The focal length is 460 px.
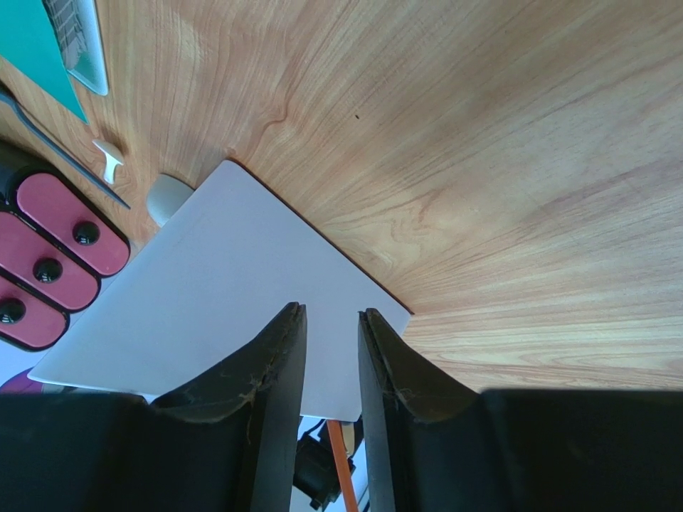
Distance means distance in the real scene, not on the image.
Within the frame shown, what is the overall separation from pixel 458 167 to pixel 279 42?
0.234ft

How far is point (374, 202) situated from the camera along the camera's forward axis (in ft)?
0.651

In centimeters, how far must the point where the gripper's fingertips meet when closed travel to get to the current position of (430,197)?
5.9

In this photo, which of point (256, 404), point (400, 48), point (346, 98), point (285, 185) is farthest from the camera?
point (285, 185)

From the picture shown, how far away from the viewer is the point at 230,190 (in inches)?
9.19

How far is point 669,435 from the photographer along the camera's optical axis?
3.2 cm

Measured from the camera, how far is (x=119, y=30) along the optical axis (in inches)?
7.70

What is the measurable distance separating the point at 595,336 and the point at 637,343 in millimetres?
15

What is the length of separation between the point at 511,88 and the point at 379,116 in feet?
0.153

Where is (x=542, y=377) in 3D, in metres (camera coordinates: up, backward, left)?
(-0.067, -0.252, -0.110)

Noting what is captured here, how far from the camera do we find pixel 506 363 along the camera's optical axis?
26.2 cm

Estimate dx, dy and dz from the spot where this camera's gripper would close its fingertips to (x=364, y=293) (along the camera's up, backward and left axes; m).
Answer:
(-0.005, -0.113, -0.017)

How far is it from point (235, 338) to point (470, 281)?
11.5 centimetres

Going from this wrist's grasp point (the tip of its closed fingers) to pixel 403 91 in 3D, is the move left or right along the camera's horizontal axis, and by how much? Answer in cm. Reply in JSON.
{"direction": "right", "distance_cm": 2.2}

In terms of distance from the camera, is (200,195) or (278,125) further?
(200,195)

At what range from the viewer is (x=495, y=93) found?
0.121 m

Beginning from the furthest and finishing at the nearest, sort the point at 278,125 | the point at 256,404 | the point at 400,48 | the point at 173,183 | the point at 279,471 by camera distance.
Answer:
the point at 173,183 → the point at 278,125 → the point at 400,48 → the point at 279,471 → the point at 256,404

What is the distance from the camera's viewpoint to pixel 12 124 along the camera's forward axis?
453 mm

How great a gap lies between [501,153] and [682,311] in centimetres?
8.0

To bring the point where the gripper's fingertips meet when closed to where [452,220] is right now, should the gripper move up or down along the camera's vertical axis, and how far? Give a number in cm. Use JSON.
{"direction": "up", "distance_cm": 3.0}

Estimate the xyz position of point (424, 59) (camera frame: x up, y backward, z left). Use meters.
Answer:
(0.053, -0.124, -0.022)

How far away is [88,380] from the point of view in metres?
0.191

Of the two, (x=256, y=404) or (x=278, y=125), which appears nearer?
(x=256, y=404)

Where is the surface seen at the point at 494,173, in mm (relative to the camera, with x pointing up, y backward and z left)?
(26, -145, -48)

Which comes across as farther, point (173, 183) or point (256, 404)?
point (173, 183)

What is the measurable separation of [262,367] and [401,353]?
0.029 metres

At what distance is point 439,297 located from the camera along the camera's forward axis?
0.240 m
